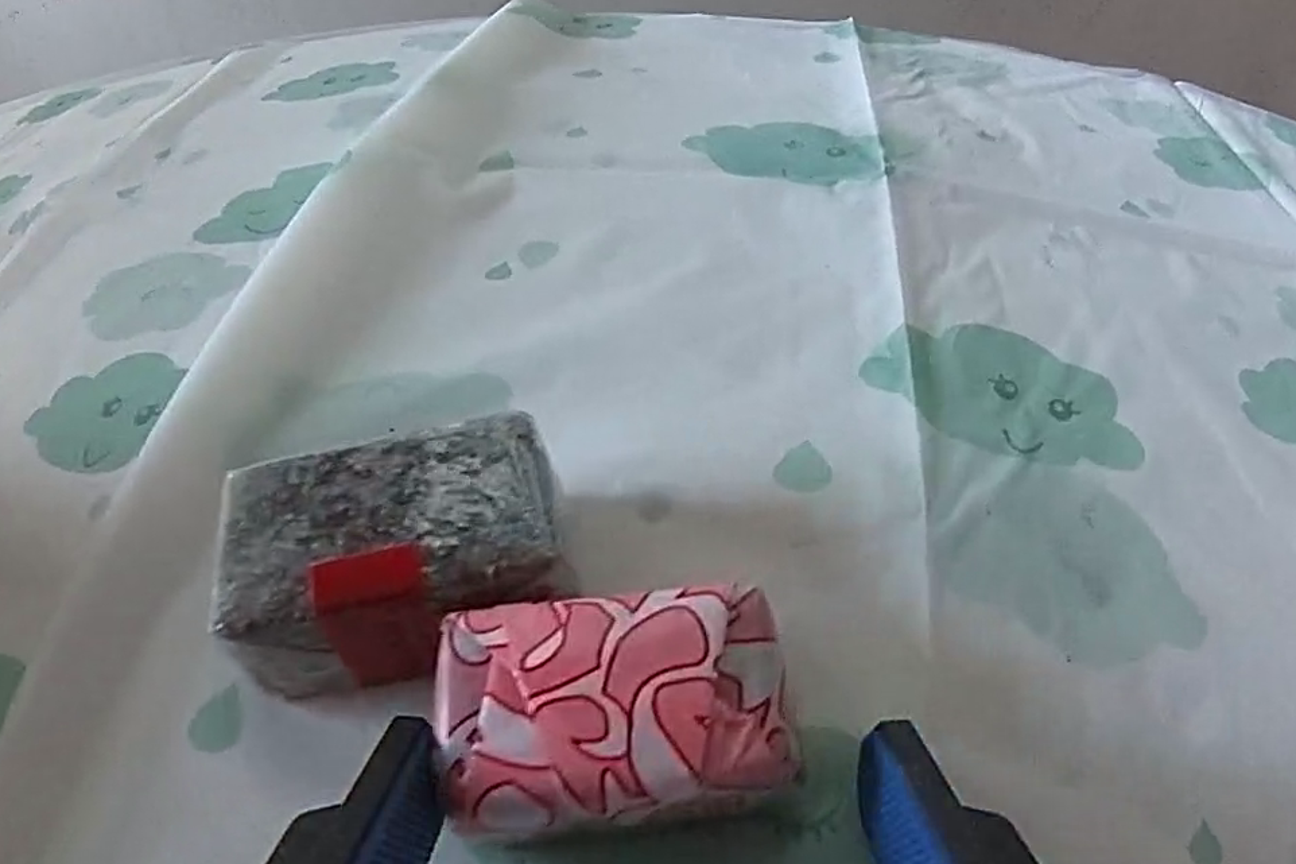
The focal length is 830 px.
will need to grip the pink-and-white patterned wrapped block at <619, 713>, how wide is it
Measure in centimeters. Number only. 3
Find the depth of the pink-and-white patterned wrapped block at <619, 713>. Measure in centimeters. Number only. 11
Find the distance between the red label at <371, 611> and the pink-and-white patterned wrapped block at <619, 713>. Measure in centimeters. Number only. 4
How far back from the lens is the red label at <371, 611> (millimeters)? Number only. 120
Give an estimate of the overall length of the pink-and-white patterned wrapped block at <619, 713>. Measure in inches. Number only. 2
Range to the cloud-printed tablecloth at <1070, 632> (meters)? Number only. 0.14
